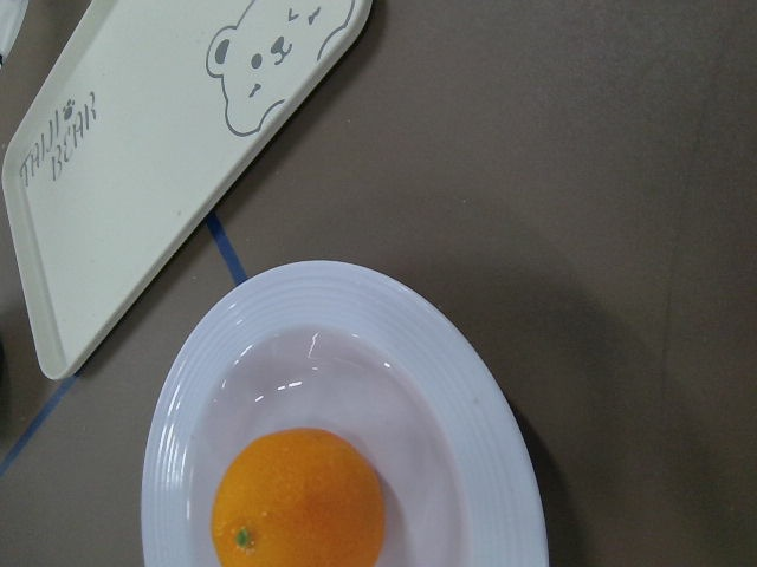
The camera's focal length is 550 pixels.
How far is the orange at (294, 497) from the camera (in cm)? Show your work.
Real size ~ 6.8 cm
Opposite edges: (215, 497), (381, 497)
Size in pixels = 381 - 215 = 166 px
Depth = focal length * real size / size in pixels = 550 * 6.8 / 166 = 22.5 cm
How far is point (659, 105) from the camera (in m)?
0.19
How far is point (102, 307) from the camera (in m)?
0.39
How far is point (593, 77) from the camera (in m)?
0.21
